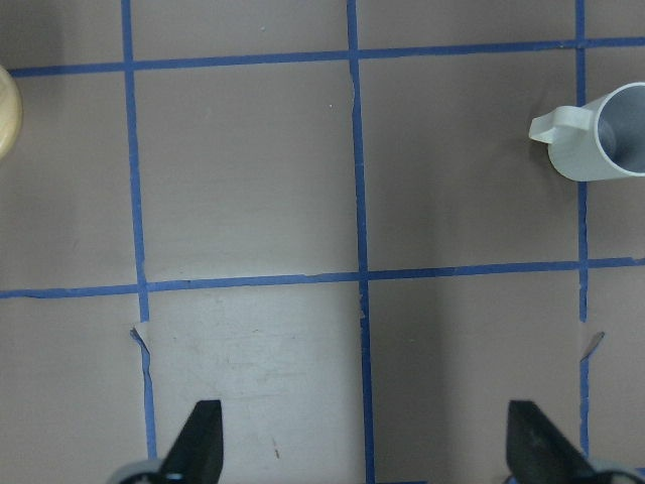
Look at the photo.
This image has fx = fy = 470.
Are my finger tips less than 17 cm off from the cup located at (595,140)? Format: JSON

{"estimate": false}

